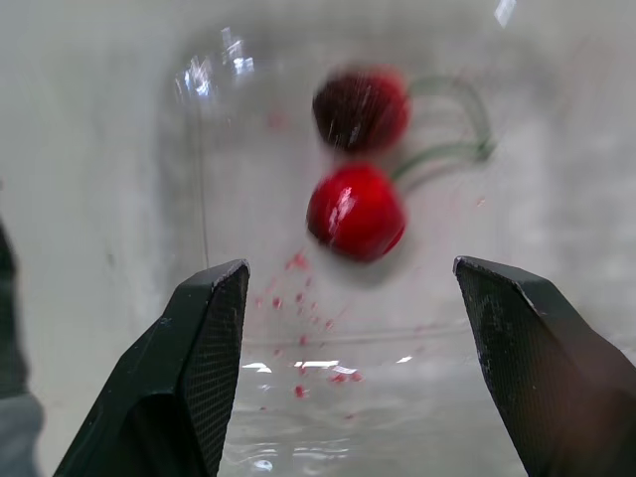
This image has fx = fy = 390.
Find the depth of pixel (358, 209). Answer in centimeters. Number only.
12.7
I need to know: is pixel (290, 272) over 8 cm from the camera?
Yes.
What distance separates pixel (290, 272) from pixel (95, 243), in centimeters? Number only.
7.3
How far does pixel (391, 142) sit from pixel (235, 169), in centimeters? Number only.
5.8
